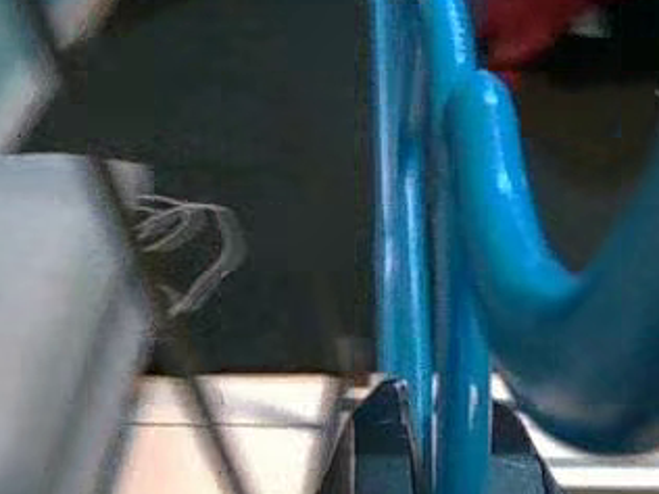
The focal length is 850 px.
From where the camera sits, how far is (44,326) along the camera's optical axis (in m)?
0.78

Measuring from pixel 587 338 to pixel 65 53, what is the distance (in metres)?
0.37

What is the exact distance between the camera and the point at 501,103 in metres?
0.08

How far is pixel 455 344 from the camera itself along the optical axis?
6.9 centimetres

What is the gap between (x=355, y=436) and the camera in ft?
0.27

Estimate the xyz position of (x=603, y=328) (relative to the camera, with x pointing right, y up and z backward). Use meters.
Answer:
(0.019, -0.006, -0.060)

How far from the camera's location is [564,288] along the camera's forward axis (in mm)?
61

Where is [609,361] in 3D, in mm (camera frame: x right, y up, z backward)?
(20, -8, -59)

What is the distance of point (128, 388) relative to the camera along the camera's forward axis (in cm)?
93.8

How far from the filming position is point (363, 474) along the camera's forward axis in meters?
0.08

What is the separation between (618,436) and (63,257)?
0.82m

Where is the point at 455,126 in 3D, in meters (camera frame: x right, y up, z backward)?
(0.011, 0.010, -0.074)

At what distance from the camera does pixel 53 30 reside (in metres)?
0.38

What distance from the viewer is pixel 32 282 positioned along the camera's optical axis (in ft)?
2.65
